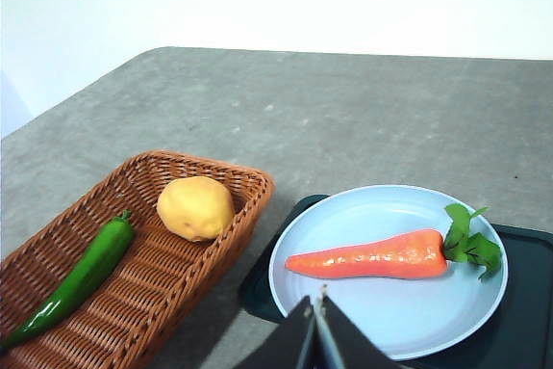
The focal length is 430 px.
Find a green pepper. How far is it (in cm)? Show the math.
Position in the image: (72, 282)
Edge pixels: (63, 281), (85, 300)
Size in the image = sqrt((85 - 63)^2 + (300 - 281)^2) = 29 px
Real size ≈ 2.7 cm
Depth = focal length * real size / size in the image = 430 * 2.7 / 29 = 40.0 cm
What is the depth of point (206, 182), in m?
0.421
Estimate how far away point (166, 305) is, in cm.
32.9
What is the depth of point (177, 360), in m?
0.366
